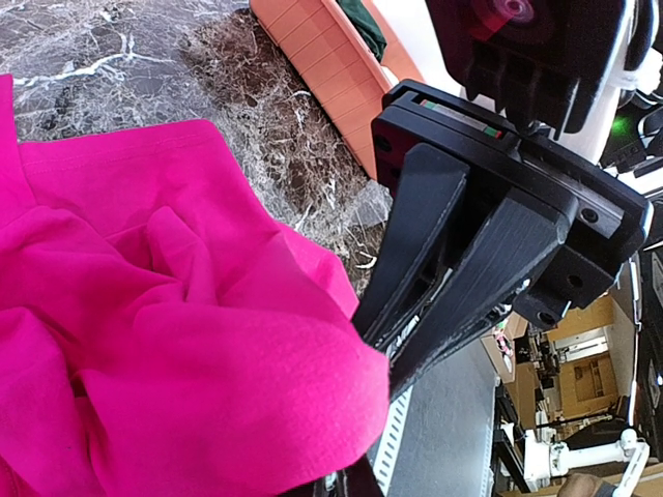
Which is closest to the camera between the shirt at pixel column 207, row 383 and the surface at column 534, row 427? the shirt at pixel column 207, row 383
